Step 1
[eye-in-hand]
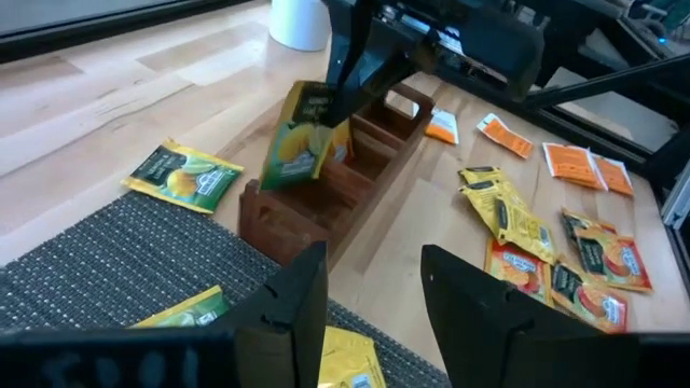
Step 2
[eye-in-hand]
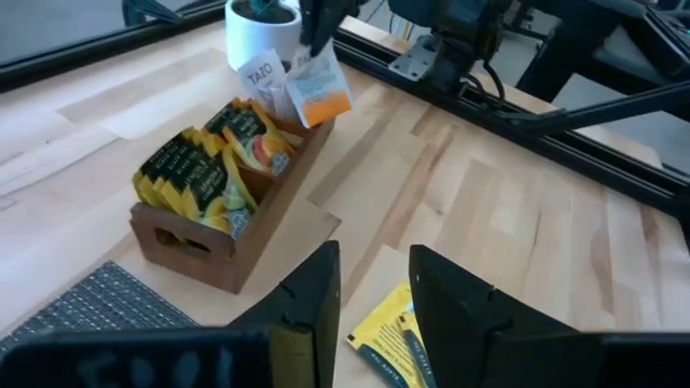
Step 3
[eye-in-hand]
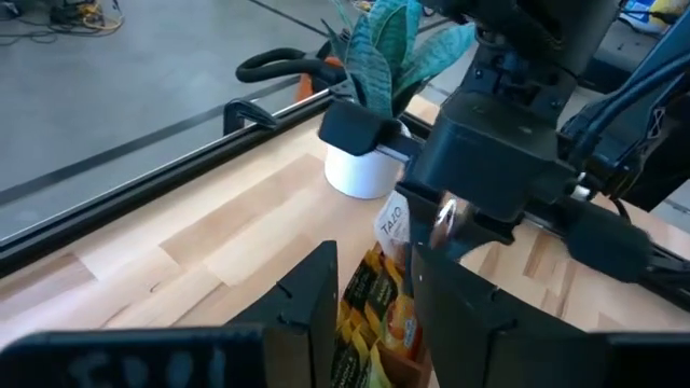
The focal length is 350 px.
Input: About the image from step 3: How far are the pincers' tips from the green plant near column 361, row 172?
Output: About 30.5 cm.
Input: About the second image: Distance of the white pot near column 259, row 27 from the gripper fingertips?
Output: About 39.8 cm.
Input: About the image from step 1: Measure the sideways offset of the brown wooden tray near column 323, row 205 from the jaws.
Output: Left: 3.4 cm.
